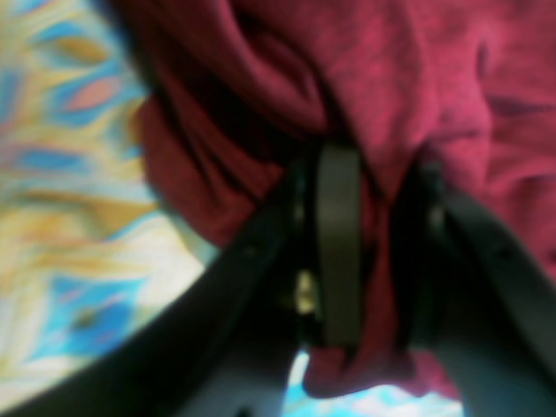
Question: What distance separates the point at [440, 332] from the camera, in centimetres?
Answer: I'd say 9.3 centimetres.

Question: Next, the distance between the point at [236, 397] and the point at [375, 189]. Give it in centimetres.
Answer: I get 5.9 centimetres.

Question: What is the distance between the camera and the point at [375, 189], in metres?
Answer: The depth is 0.112 metres.

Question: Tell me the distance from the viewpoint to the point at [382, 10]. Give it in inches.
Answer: Close to 4.6 inches.

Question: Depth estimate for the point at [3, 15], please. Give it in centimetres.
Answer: Roughly 17.5 centimetres.

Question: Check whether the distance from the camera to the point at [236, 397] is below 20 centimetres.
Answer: Yes.

